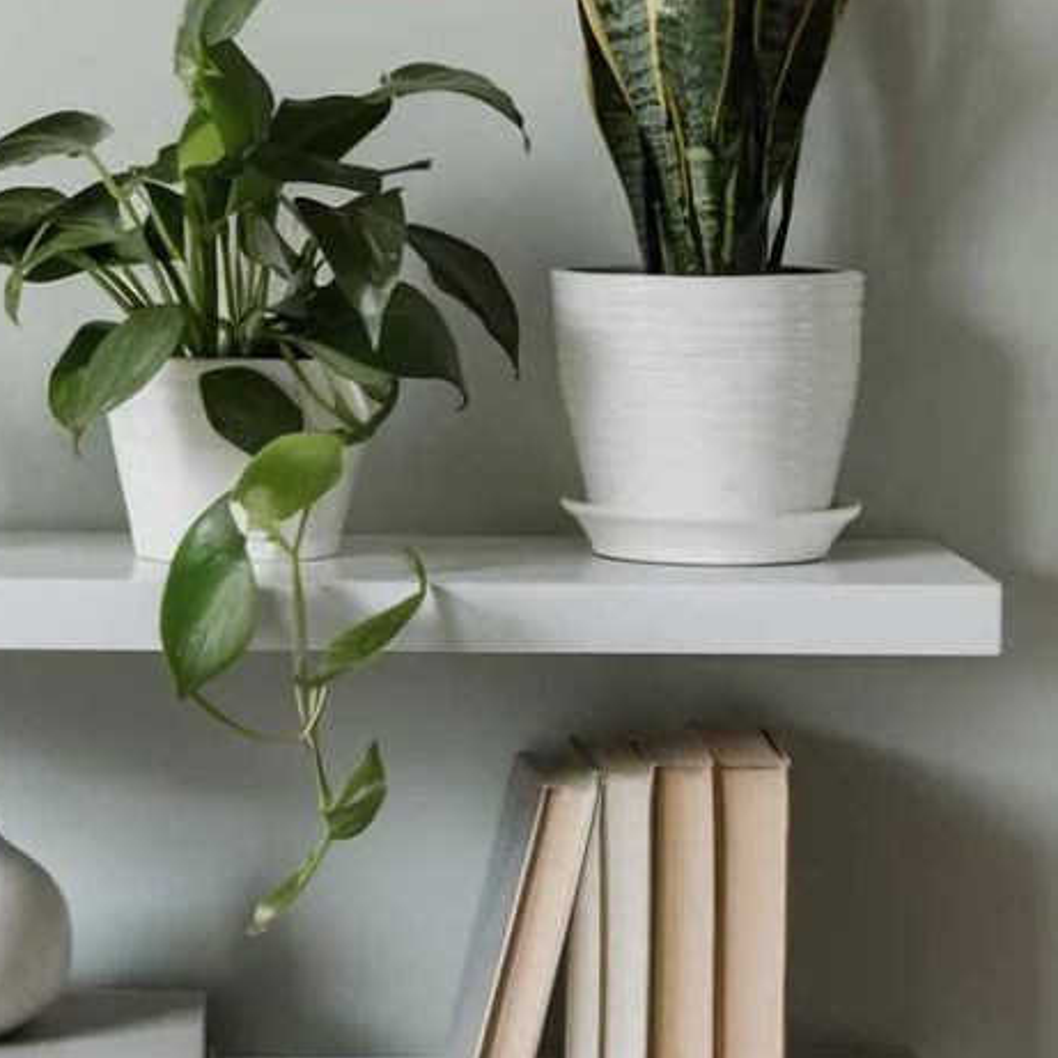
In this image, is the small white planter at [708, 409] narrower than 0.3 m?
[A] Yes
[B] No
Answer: [A] Yes
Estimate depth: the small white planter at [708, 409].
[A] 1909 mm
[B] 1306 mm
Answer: [A] 1909 mm
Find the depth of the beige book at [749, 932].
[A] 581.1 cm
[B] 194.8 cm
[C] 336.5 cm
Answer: [B] 194.8 cm
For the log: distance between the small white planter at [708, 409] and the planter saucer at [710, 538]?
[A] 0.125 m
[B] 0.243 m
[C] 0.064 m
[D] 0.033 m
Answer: [C] 0.064 m
